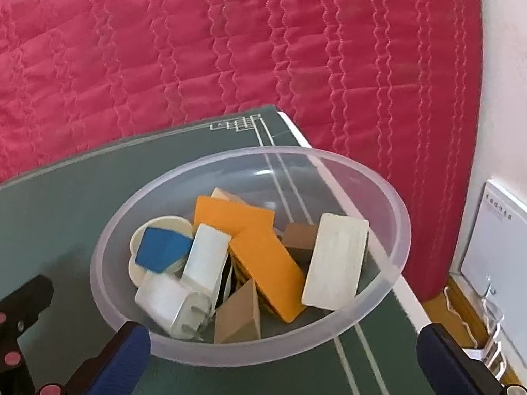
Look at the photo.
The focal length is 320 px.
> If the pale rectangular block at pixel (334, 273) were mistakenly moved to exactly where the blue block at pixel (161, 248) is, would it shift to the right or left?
left
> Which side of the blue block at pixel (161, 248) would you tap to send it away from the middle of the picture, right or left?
right
